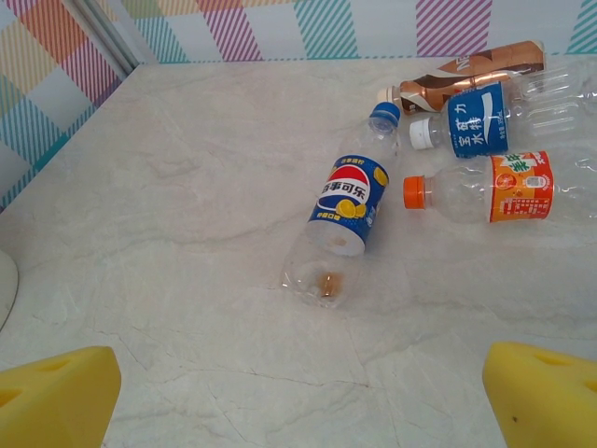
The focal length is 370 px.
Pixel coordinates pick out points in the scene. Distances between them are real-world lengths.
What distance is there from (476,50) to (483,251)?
305 mm

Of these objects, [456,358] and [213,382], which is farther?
[213,382]

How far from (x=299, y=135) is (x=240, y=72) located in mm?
219

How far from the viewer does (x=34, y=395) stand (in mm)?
66

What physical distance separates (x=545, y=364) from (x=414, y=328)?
23.4cm

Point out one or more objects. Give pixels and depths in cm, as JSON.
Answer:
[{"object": "orange-capped bottle", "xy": [481, 191], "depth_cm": 29.8}, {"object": "brown-wrapped bottle", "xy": [466, 73], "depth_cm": 37.1}, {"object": "blue-capped bottle", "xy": [340, 219], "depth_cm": 30.9}, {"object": "white-capped bottle", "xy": [484, 120], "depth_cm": 33.3}, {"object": "table", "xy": [186, 176], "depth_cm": 49.7}]

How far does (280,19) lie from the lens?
556mm

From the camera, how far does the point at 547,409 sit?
0.235 feet

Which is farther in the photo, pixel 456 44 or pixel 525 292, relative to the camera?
pixel 456 44

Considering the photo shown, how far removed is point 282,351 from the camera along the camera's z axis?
1.052ft

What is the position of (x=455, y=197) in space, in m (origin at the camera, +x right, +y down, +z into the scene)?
(0.139, -0.024, 0.314)

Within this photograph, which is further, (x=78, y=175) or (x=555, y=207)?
(x=78, y=175)

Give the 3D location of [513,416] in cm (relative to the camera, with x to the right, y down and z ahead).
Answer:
(5.0, 4.3, 8.2)

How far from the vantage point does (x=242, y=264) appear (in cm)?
38.6

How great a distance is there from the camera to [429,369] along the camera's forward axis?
27.9 centimetres

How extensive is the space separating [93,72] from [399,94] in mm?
637

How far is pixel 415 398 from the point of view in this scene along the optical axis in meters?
0.271

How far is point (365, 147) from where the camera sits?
0.349m
